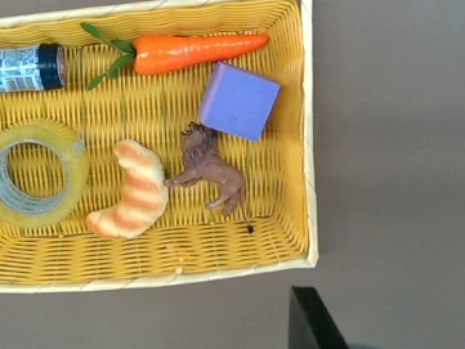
Operator: If the photo were cut vertically halfway between the croissant and the tape, would the tape be on the left or right piece?
Robot: Left.
Operator: As a shutter curtain closes across the frame starting from the left, which is hidden last, the tape or the purple block at [238, 98]?
Robot: The purple block.
Operator: If the croissant is going to bump into the purple block at [238, 98] by moving sideways, it has to move which way in the picture, right or left?
Robot: Right.
